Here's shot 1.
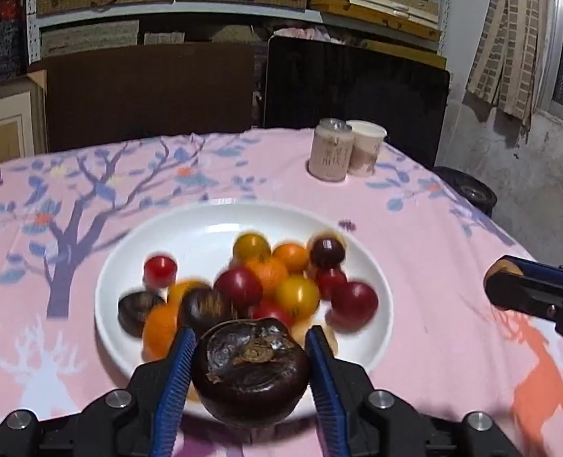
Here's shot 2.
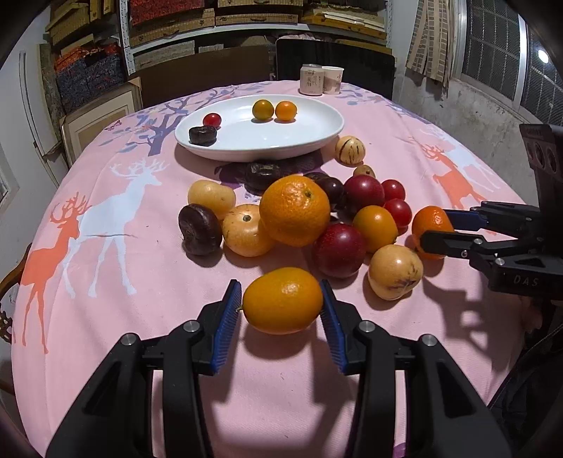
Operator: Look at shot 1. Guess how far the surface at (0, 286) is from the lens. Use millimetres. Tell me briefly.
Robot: Looks like 256 millimetres.
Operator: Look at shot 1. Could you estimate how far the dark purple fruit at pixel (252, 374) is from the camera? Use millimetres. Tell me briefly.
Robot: Approximately 98 millimetres.
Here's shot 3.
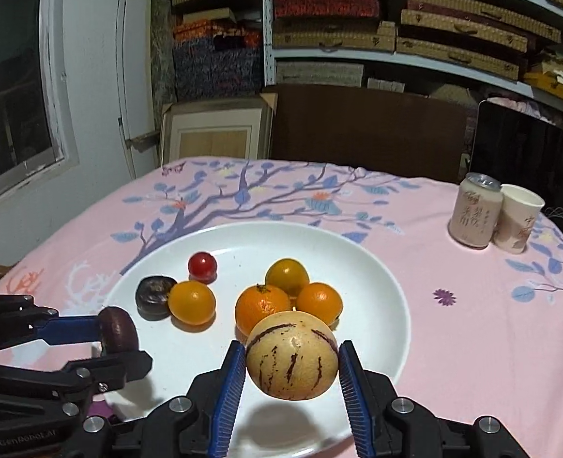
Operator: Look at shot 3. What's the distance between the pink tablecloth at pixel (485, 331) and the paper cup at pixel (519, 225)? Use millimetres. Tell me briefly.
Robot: It's about 190 millimetres.
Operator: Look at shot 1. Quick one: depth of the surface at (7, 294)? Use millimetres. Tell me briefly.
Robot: 252 millimetres from the camera.
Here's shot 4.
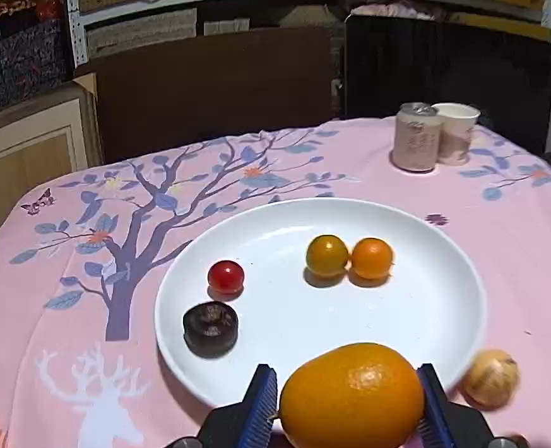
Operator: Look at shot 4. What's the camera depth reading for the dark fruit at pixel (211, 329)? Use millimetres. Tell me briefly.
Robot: Around 267 millimetres.
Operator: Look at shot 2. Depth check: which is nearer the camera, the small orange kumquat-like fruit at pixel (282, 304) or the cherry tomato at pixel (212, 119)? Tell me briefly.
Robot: Going with the small orange kumquat-like fruit.
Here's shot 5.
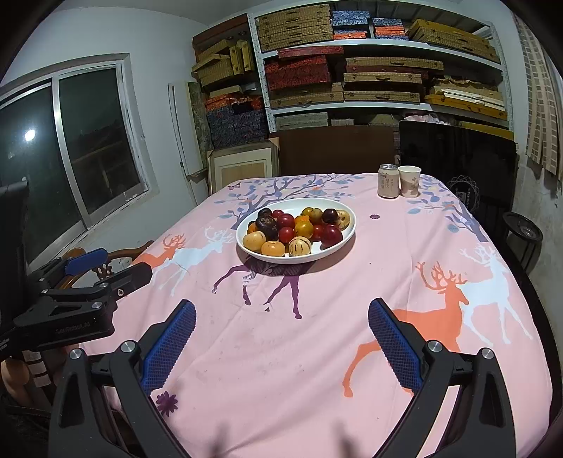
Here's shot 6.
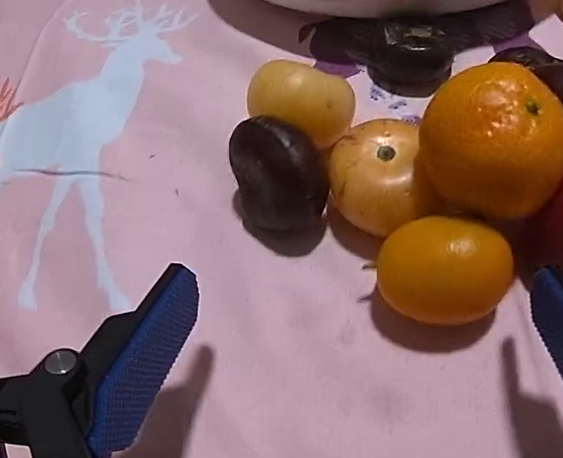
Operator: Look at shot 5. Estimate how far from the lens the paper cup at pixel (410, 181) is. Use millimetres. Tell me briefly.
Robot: 527 millimetres, roughly.
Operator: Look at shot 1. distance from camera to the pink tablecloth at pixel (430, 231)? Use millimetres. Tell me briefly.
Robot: 456 millimetres from the camera.
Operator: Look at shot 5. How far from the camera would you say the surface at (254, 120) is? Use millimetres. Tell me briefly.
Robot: Somewhere near 1542 millimetres.
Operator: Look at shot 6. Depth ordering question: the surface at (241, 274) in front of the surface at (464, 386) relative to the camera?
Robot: No.
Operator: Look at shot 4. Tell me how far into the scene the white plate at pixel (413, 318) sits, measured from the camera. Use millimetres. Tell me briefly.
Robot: It's 286 millimetres away.
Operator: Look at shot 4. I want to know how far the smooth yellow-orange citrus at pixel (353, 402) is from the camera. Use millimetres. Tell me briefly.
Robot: The smooth yellow-orange citrus at pixel (353, 402) sits about 87 millimetres away.
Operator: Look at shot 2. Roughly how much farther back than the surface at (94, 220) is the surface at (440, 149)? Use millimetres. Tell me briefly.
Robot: My estimate is 126 millimetres.
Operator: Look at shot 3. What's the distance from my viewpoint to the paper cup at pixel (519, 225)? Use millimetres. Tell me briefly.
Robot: Looks like 310 millimetres.
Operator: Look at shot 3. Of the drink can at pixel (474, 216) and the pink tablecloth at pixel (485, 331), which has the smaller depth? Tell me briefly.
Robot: Going with the pink tablecloth.
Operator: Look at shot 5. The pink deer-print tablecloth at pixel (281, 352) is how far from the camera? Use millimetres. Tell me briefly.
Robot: 247 millimetres from the camera.
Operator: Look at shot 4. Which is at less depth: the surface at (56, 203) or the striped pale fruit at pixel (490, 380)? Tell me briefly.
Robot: the striped pale fruit at pixel (490, 380)
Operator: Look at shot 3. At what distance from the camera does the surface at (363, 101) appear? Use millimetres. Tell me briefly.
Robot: That's 1148 millimetres.
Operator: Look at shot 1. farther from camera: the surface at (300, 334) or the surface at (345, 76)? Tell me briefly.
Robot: That's the surface at (345, 76).
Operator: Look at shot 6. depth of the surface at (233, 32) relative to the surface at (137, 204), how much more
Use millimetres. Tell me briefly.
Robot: It's 57 millimetres deeper.
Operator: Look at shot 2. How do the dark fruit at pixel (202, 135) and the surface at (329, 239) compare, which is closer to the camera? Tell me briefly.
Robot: The surface at (329, 239).
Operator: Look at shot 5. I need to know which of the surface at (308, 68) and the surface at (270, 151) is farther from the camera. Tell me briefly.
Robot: The surface at (270, 151) is the farther one.
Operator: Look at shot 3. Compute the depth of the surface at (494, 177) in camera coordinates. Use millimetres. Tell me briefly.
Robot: Maybe 947 millimetres.
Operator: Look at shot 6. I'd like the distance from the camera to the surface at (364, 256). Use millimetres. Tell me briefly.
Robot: Roughly 158 millimetres.
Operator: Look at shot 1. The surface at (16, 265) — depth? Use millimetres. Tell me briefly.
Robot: About 287 millimetres from the camera.
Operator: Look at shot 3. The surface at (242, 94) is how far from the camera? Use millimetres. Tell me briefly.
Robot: I'd say 1413 millimetres.
